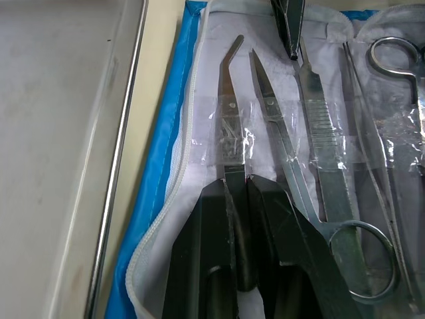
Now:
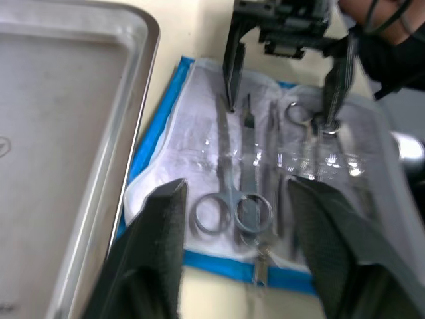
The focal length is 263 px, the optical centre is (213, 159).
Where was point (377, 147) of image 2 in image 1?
out of view
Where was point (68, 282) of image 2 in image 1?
out of view
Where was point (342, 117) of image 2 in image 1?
out of view
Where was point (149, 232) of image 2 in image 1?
on the gripper
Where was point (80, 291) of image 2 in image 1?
out of view
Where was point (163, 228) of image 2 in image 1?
on the gripper
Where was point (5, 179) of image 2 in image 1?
out of view
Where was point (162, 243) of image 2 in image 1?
on the gripper
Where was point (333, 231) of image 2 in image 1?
on the gripper
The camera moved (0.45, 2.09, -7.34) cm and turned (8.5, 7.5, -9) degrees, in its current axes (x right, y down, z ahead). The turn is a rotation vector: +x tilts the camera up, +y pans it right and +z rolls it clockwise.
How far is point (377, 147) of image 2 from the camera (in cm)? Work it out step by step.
Match in image 1: out of view, so can't triangulate
Estimated depth ~ 20.6 cm
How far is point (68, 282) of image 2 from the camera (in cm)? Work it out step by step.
Match in image 1: out of view, so can't triangulate
Estimated depth ~ 13.2 cm
